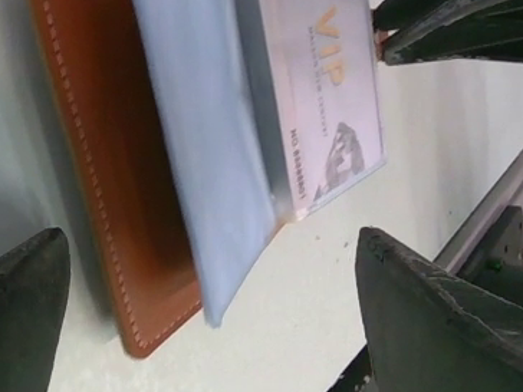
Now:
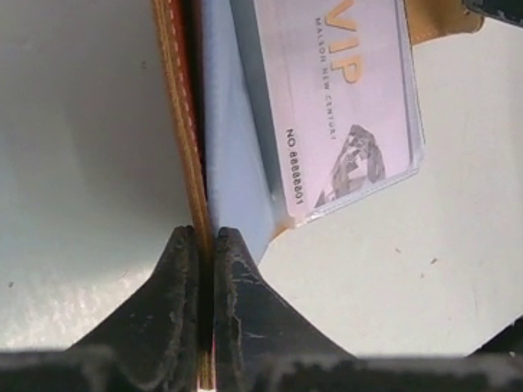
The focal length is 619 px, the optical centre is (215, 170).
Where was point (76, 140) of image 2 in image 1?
[21, 141]
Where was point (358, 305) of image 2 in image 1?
[289, 296]
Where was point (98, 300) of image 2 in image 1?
hidden
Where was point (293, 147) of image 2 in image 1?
moved
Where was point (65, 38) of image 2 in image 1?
[3, 22]
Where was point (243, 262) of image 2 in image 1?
on the gripper
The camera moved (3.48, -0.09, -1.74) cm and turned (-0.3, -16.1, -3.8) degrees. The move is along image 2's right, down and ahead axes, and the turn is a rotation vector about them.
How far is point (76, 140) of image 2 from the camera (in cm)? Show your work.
Match in image 1: (21, 141)
Lens distortion: small
Corrected for the turn = (21, 141) rotated by (0.3, 16.1, 3.8) degrees = (203, 133)
Shift in x = 203 - 76 = 127 px
Pixels from centre = 203 - 215 = -12 px
Depth = (focal length * move right - pixels from centre * move ahead) / shift = (619 * 3.48 - (-12) * (-1.74)) / 127 = (2154.12 - 20.88) / 127 = 2133.24 / 127 = 16.8 cm
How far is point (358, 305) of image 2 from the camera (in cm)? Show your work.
Match in image 1: (289, 296)
Lens distortion: small
Corrected for the turn = (289, 296) rotated by (0.3, 16.1, 3.8) degrees = (467, 313)
Shift in x = 467 - 358 = 109 px
Pixels from centre = 467 - 215 = 252 px
Depth = (focal length * move right - pixels from centre * move ahead) / shift = (619 * 3.48 - 252 * (-1.74)) / 109 = (2154.12 - (-438.48)) / 109 = 2592.6 / 109 = 23.8 cm
